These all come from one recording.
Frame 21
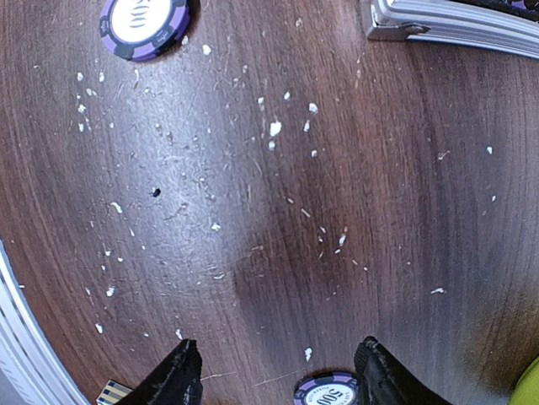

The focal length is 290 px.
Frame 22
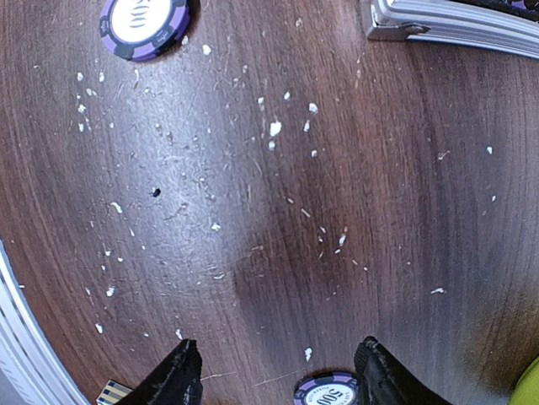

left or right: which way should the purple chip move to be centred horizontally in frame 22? Right
